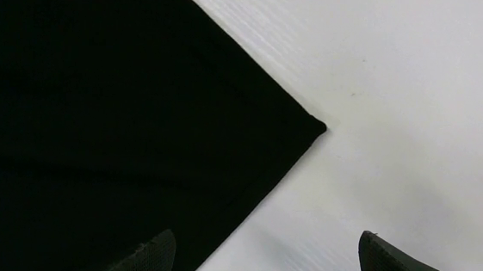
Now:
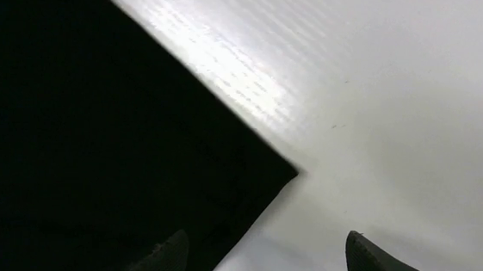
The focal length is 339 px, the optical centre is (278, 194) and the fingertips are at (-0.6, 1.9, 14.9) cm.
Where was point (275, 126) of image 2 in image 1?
[303, 85]
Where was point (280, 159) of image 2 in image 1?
[309, 116]
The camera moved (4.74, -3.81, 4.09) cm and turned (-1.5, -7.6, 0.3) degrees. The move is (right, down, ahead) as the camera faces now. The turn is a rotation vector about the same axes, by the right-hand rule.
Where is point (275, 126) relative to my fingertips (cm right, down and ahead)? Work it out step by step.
Match in image 1: (303, 85)
Lens distortion: small
Corrected for the turn = (303, 85) rotated by (1.5, 7.6, -0.3) degrees = (349, 73)
Shift in x = 349 − 275 = 74 px
Pixels from centre = 349 − 278 = 71 px
Depth = (focal length × move right − pixels from centre × move ahead) / shift = (339 × 4.74 − 71 × 4.09) / 74 = (1606.86 − 290.39) / 74 = 1316.47 / 74 = 17.8 cm
Right of the camera = (x − centre x) × depth / focal length = (275 − 278) × 17.8 / 339 = -0.2 cm
Down from the camera = (y − centre y) × depth / focal length = (126 − 194) × 17.8 / 339 = -3.6 cm
Offset = (right, down, depth) − fingertips = (-0.2, -3.6, 17.8) − (-0.6, 1.9, 14.9) = (0.4, -5.5, 2.9) cm
Would the fingertips close on that exact spot? no
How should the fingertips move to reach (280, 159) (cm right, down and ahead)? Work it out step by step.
Match in image 1: (309, 116)
Lens distortion: small
Corrected for the turn = (309, 116) rotated by (1.5, 7.6, -0.3) degrees = (355, 105)
Shift in x = 355 − 280 = 75 px
Pixels from centre = 355 − 278 = 77 px
Depth = (focal length × move right − pixels from centre × move ahead) / shift = (339 × 4.74 − 77 × 4.09) / 75 = (1606.86 − 314.93) / 75 = 1291.93 / 75 = 17.2 cm
Right of the camera = (x − centre x) × depth / focal length = (280 − 278) × 17.2 / 339 = 0.1 cm
Down from the camera = (y − centre y) × depth / focal length = (159 − 194) × 17.2 / 339 = -1.8 cm
Offset = (right, down, depth) − fingertips = (0.1, -1.8, 17.2) − (-0.6, 1.9, 14.9) = (0.7, -3.7, 2.3) cm
Would the fingertips close on that exact spot? no
